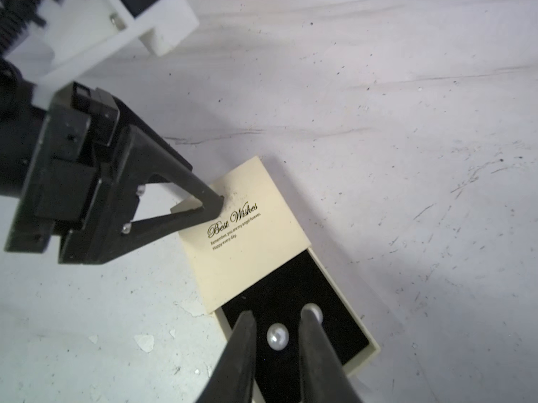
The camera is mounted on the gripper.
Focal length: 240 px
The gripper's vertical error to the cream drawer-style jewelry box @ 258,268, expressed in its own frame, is 3 centimetres down.
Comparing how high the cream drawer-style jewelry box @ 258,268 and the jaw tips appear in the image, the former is higher.
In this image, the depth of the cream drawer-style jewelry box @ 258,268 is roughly 16 centimetres.
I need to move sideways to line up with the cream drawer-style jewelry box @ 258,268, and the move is 1 centimetre to the left.
